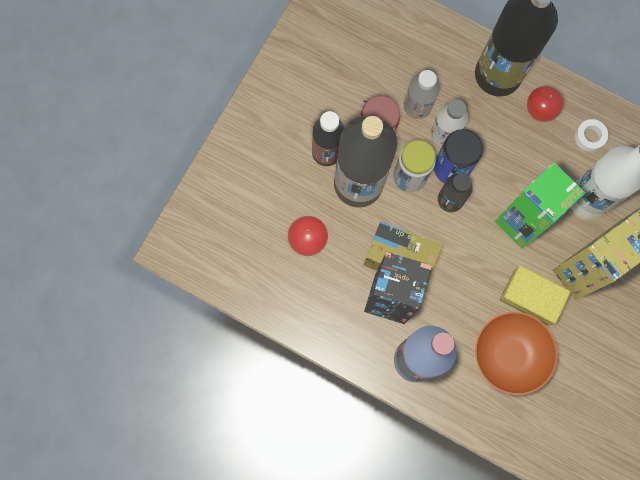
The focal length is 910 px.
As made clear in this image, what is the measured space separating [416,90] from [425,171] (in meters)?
0.150

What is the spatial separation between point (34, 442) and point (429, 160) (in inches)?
46.82

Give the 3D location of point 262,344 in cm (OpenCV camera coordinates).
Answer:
(-13.6, 24.7, 215.5)

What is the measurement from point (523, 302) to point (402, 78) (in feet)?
1.506

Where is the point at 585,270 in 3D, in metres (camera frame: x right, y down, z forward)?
(0.424, 0.049, 1.458)

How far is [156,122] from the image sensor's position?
2.262 metres

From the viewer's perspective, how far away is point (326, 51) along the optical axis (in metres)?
1.666

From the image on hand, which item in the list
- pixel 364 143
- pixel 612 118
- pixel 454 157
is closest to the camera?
pixel 364 143

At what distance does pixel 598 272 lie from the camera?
1417mm

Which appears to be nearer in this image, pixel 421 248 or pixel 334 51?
pixel 421 248

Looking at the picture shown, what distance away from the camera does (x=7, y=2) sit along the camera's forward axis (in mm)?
2319

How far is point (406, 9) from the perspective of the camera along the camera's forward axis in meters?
1.687

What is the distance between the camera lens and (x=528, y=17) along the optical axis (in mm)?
1395

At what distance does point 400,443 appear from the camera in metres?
2.116

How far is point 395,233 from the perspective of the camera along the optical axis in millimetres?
1524

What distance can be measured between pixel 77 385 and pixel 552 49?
4.709ft

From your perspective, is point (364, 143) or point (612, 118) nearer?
point (364, 143)
